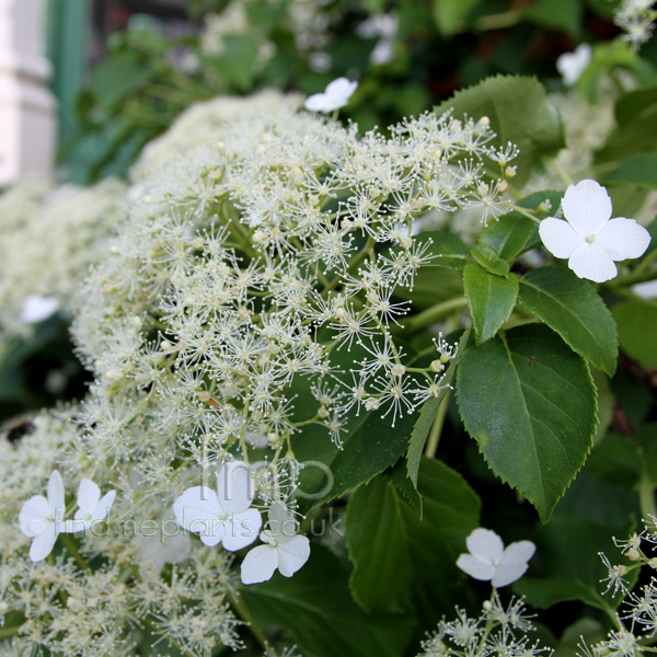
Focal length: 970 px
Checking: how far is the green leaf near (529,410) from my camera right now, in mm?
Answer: 300
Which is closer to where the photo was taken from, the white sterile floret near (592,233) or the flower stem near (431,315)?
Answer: white sterile floret
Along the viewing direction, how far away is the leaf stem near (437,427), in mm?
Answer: 391
